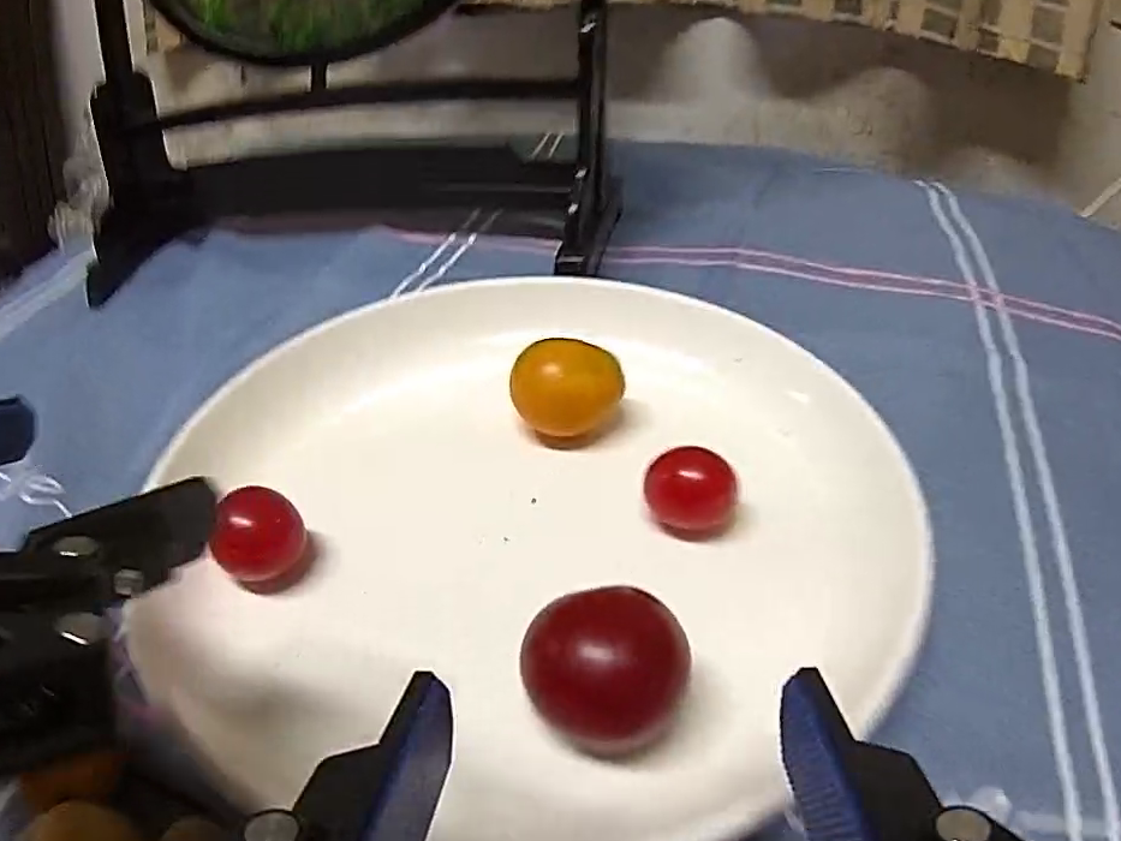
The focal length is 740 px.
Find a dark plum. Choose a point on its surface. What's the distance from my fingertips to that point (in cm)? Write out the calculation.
Where the fingertips would meet: at (627, 703), depth ≈ 12.9 cm
Dark plum: at (604, 668), depth ≈ 16.1 cm
Forward = object depth − fingertip depth = 16.1 − 12.9 = 3.2 cm
Right of the fingertips ≈ -0.5 cm
Down from the fingertips ≈ 0.1 cm
Distance = √(forward² + right² + down²) = √(3.2² + (-0.5)² + 0.1²) = 3.2 cm
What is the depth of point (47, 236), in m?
1.08
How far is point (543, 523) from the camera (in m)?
0.25
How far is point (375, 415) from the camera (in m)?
0.28
